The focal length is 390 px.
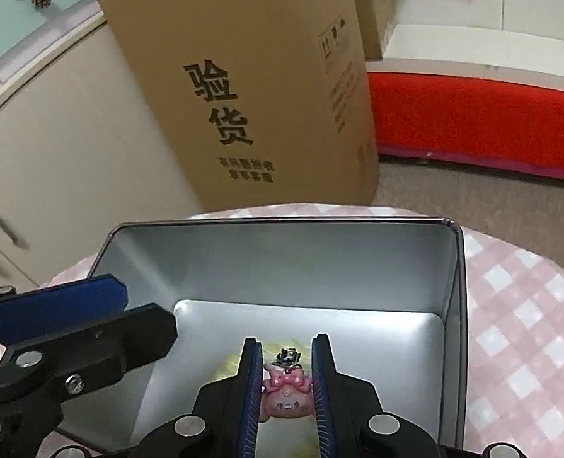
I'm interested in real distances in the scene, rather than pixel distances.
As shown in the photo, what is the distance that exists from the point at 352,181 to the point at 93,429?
88.4 cm

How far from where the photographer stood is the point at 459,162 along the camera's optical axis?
111.4 centimetres

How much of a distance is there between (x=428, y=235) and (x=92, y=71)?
850 mm

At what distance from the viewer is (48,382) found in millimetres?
74

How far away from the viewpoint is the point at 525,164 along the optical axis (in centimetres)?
100.5

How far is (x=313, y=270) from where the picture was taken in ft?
0.526

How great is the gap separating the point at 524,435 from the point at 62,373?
0.168m

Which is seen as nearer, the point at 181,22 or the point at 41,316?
the point at 41,316

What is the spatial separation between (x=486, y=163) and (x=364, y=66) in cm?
48.4

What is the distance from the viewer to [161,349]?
0.112 meters

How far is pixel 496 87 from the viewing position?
2.871 feet

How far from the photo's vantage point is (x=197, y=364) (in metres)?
0.183

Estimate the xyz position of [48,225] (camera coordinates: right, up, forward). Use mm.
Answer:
(-489, 16, 716)

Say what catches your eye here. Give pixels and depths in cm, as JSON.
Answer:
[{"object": "small pink cartoon charm", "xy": [286, 397], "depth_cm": 11.3}]

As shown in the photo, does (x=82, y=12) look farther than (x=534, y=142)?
No

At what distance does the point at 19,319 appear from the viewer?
112mm

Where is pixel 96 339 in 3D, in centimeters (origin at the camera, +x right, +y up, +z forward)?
(-5.0, -2.9, 9.4)
